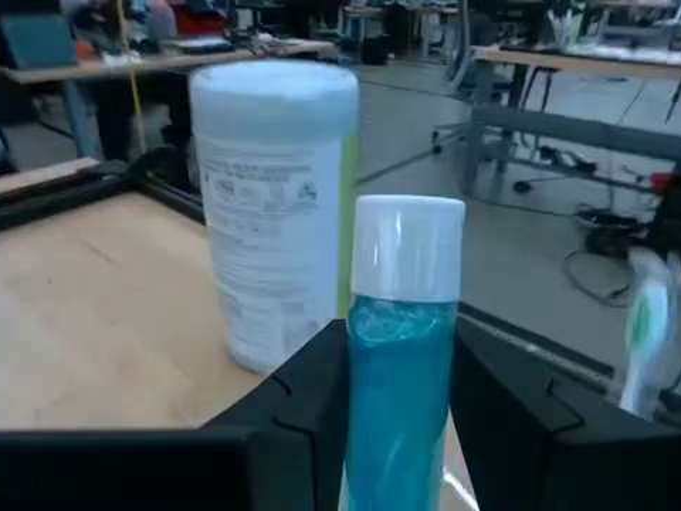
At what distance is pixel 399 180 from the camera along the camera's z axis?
2902 mm

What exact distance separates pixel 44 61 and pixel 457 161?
2.437 m

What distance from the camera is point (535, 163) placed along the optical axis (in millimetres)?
2540

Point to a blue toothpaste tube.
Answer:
[393, 354]

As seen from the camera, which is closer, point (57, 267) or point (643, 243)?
point (57, 267)

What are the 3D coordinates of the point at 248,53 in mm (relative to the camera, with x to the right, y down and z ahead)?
(-503, -1109, 2522)

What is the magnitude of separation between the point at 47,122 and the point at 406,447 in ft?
12.987

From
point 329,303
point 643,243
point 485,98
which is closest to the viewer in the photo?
point 329,303

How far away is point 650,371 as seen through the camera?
0.603 feet

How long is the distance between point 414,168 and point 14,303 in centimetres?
286.6

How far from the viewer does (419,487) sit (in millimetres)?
94

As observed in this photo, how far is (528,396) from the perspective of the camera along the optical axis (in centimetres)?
6.7

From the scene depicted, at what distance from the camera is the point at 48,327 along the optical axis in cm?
39.9

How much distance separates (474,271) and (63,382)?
1853 mm

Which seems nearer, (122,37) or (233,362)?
(233,362)

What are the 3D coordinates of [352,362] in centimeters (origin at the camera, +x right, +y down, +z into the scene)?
(0.2, 2.2, 9.3)

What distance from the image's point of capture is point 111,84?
230.6 centimetres

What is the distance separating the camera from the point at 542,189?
2821 millimetres
